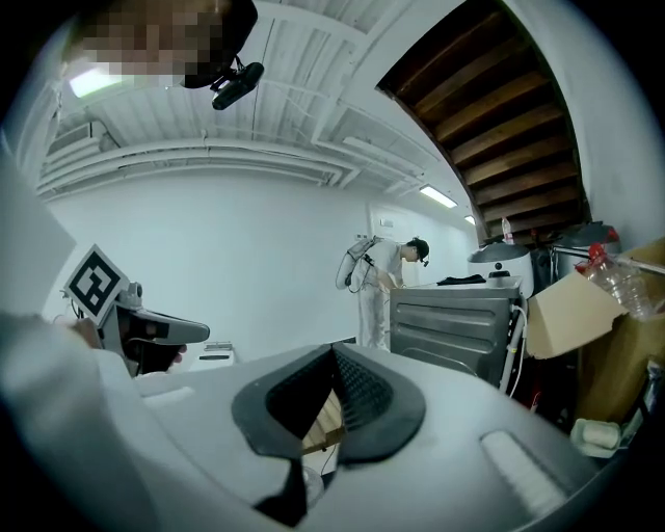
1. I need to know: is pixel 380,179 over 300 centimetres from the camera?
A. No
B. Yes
A.
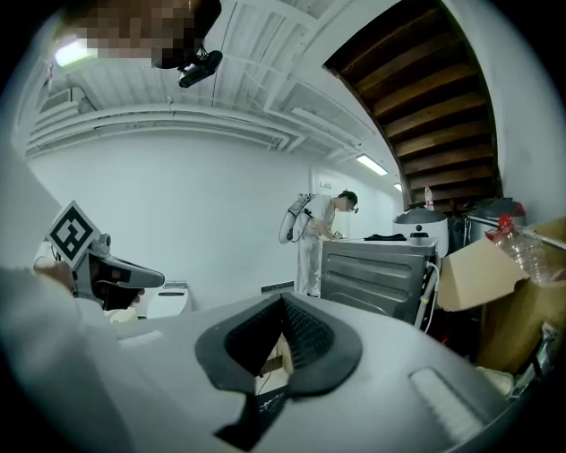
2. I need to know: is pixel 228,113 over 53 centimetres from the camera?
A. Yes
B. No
A.
